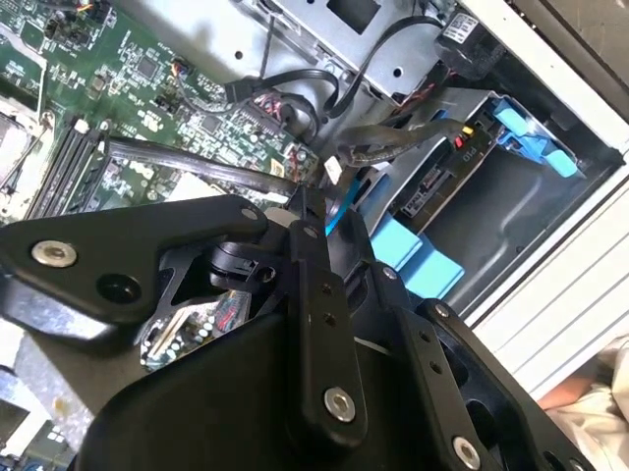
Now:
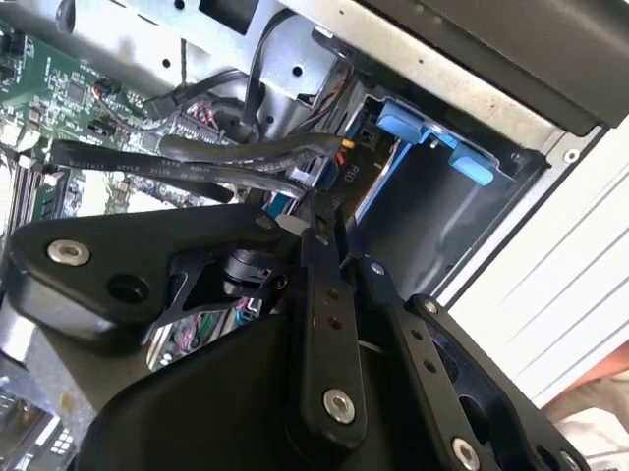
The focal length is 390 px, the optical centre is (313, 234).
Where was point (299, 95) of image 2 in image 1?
[394, 93]
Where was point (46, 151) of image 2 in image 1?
[102, 120]
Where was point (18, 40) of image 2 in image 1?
[104, 9]
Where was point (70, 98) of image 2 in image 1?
[139, 72]
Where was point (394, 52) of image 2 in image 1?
[535, 57]
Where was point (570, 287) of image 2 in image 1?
[554, 302]
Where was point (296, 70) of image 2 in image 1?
[396, 71]
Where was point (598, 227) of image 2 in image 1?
[582, 250]
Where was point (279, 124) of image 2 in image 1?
[332, 125]
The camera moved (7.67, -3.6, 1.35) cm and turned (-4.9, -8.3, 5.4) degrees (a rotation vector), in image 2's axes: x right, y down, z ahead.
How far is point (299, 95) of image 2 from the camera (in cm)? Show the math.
Same point in image 1: (394, 93)
Lens distortion: small
Corrected for the turn = (394, 93) rotated by (4.9, 8.3, -5.4) degrees = (443, 37)
Disparity in x = 443 − 299 = 144 px
Pixels from centre = 443 − 313 = 130 px
Depth = (focal length × move right − pixels from centre × move ahead) ÷ disparity = (390 × 7.67 − 130 × 1.35) ÷ 144 = (2991.3 − 175.5) ÷ 144 = 2815.8 ÷ 144 = 19.6 cm
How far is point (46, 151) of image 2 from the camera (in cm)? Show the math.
Same point in image 1: (102, 120)
Lens distortion: small
Corrected for the turn = (102, 120) rotated by (4.9, 8.3, -5.4) degrees = (155, 109)
Disparity in x = 155 − 46 = 109 px
Pixels from centre = 155 − 313 = -158 px
Depth = (focal length × move right − pixels from centre × move ahead) ÷ disparity = (390 × 7.67 − (-158) × 1.35) ÷ 109 = (2991.3 − (-213.3)) ÷ 109 = 3204.6 ÷ 109 = 29.4 cm
